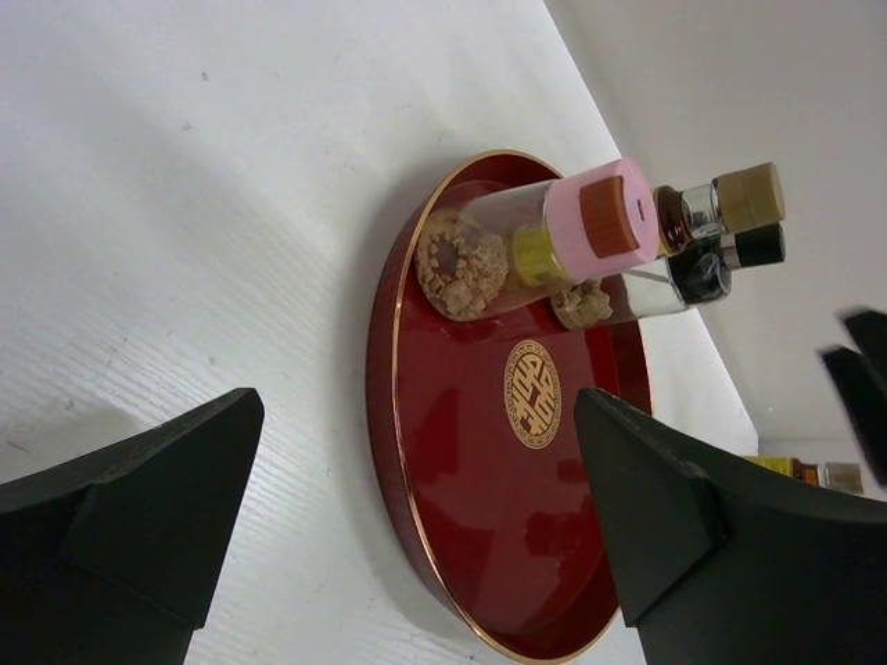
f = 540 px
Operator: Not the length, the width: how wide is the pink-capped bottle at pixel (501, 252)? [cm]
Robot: 5.1
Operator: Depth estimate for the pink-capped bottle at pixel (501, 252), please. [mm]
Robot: 249
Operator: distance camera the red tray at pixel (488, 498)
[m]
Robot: 0.298
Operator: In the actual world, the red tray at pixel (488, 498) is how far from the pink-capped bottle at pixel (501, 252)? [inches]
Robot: 5.4
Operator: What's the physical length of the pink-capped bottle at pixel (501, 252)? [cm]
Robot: 11.5
